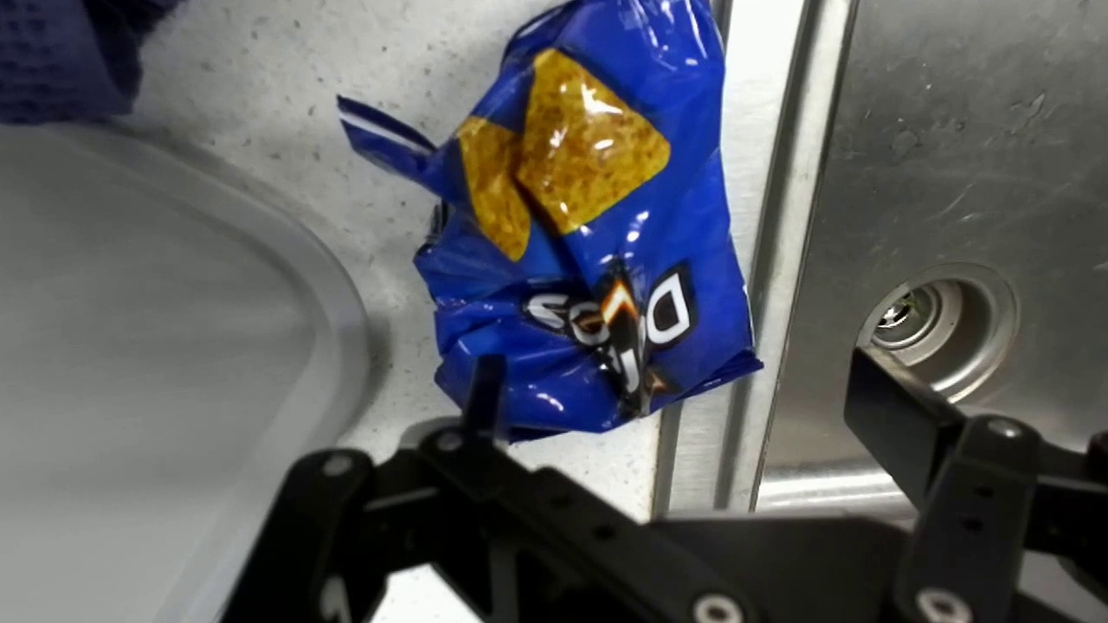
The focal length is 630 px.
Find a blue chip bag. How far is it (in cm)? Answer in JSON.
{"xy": [592, 247], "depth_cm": 15.4}
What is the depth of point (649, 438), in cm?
26.6
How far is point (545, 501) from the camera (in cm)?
9.1
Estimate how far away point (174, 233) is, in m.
0.202
